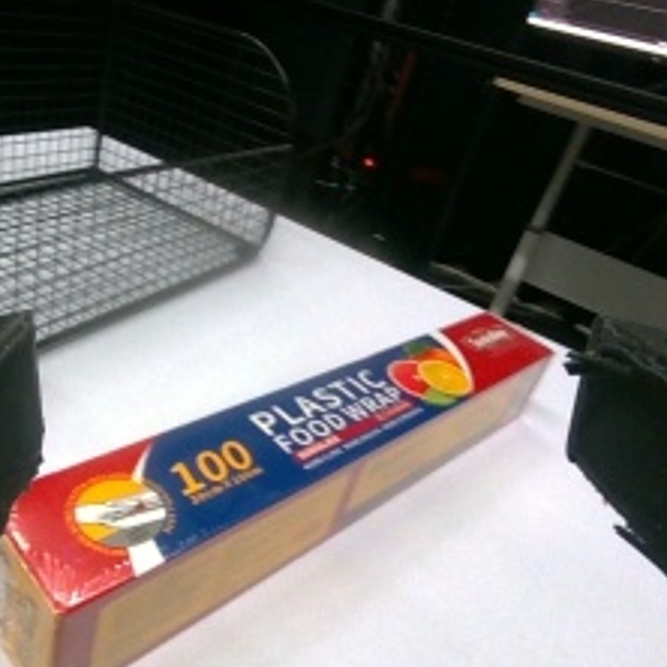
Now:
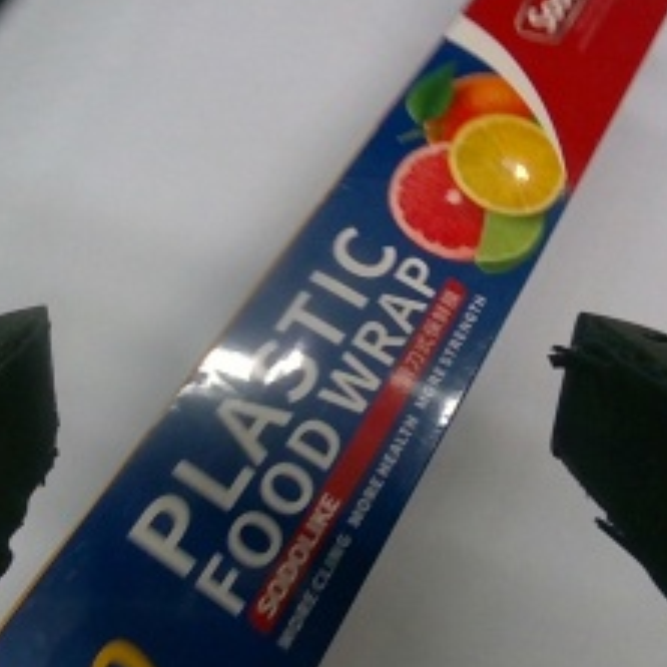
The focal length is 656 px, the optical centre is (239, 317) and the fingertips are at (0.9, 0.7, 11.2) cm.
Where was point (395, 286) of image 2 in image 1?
[382, 392]
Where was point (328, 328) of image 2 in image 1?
[349, 393]
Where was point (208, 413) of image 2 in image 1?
[289, 397]
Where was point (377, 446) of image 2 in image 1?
[361, 431]
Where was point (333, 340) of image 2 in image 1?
[351, 397]
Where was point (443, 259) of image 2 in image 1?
[406, 392]
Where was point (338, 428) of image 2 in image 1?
[345, 420]
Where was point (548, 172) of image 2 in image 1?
[463, 384]
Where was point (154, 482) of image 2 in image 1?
[262, 407]
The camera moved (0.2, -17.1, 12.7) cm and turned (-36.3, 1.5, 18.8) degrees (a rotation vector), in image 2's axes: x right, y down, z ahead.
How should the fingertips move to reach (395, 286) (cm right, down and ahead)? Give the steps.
In image 1: (382, 392)
Lens distortion: small
With the camera's turn undone = (382, 392) rotated by (36.3, -1.5, -18.8) degrees = (328, -110)
Disparity in y = -110 - 286 = -396 px
Pixels from centre = -110 - 317 = -427 px
Depth = (focal length · move down - pixels from centre · move ahead) / disparity = (656 · (-17.1) - (-427) · 12.7) / (-396) = (-11217.6 - (-5422.9)) / (-396) = -5794.7 / (-396) = 14.6 cm
Right of the camera = (x - centre x) · depth / focal length = (395 - 239) · 14.6 / 656 = 3.5 cm
Down from the camera = (y - centre y) · depth / focal length = (286 - 317) · 14.6 / 656 = -0.7 cm
Offset = (right, down, depth) - fingertips = (3.5, -0.7, 14.6) - (0.9, 0.7, 11.2) = (2.6, -1.4, 3.4) cm
Between the fingers? no
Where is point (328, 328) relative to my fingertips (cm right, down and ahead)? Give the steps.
In image 1: (349, 393)
Lens distortion: small
With the camera's turn undone = (349, 393) rotated by (36.3, -1.5, -18.8) degrees = (292, -95)
Disparity in y = -95 - 328 = -423 px
Pixels from centre = -95 - 317 = -412 px
Depth = (focal length · move down - pixels from centre · move ahead) / disparity = (656 · (-17.1) - (-412) · 12.7) / (-423) = (-11217.6 - (-5232.4)) / (-423) = -5985.2 / (-423) = 14.1 cm
Right of the camera = (x - centre x) · depth / focal length = (328 - 239) · 14.1 / 656 = 1.9 cm
Down from the camera = (y - centre y) · depth / focal length = (328 - 317) · 14.1 / 656 = 0.2 cm
Offset = (right, down, depth) - fingertips = (1.9, 0.2, 14.1) - (0.9, 0.7, 11.2) = (1.0, -0.5, 2.9) cm
Between the fingers? no
